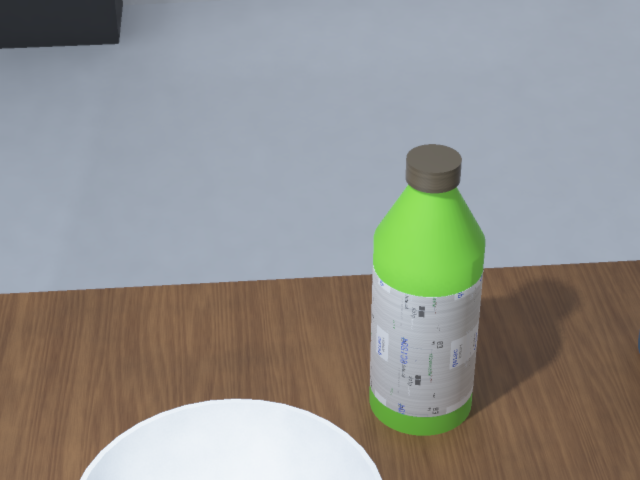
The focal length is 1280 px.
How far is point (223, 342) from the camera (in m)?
0.838
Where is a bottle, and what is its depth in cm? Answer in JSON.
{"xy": [426, 299], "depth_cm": 70.7}
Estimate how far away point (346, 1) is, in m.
3.332
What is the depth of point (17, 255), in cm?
240.3
